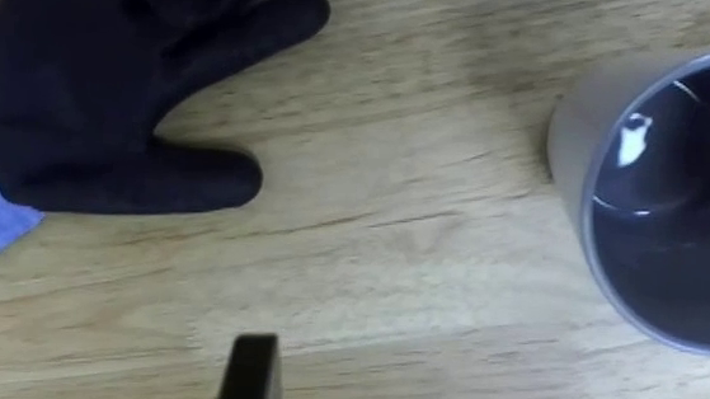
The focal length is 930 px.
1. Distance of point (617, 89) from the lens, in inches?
~11.0 in
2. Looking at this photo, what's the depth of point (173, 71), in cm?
~36.3 cm
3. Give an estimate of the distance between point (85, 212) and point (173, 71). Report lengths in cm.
~6.7 cm
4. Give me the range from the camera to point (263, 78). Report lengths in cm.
~37.7 cm
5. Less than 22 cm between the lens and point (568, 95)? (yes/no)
no
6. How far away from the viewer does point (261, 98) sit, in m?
~0.379 m
